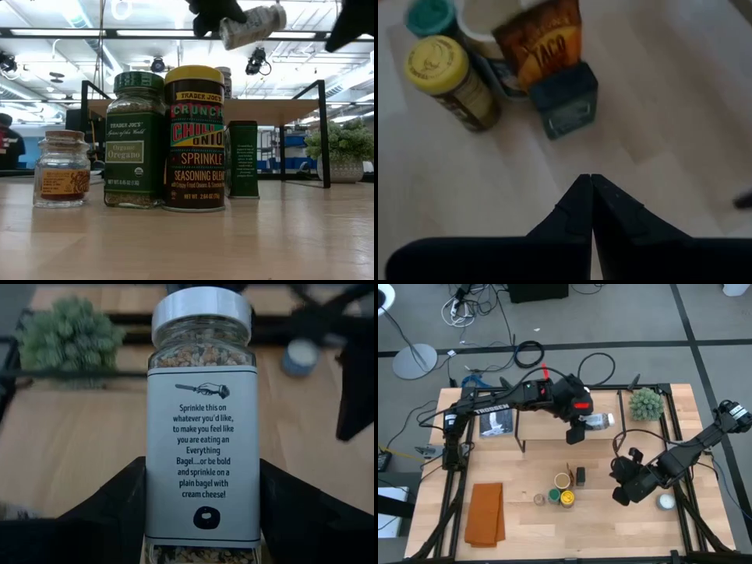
closer one? the spot at column 311, row 469 / the spice jar near column 201, row 401
A: the spice jar near column 201, row 401
B: the spot at column 311, row 469

A

What depth does the camera see the spot at column 28, row 350 at?
A: 64.5 centimetres
B: 35.1 centimetres
C: 118.6 centimetres
D: 218.2 centimetres

B

Need to know the nearer one: the spot at column 370, row 392 or the spot at column 217, row 548.
A: the spot at column 217, row 548
B: the spot at column 370, row 392

A

If you stretched a string from the spot at column 28, row 350 straight to the spice jar near column 201, row 401, how long would it be?
A: 35.9 centimetres
B: 60.7 centimetres

A

I'd like to know the distance between the spot at column 370, row 392 and the spot at column 137, row 370.
A: 19.1 centimetres
B: 36.8 centimetres

B

So how far is the spot at column 311, row 469 from the spot at column 219, row 460?
A: 65.3 centimetres
B: 209.2 centimetres
C: 116.9 centimetres
D: 36.5 centimetres

D

Does the spot at column 219, row 460 lie beyond 5 centimetres of the camera?
A: Yes
B: No

A

How far is the spot at column 255, row 427 from where the picture was taken?
A: 19.5 centimetres
B: 9.2 centimetres

B

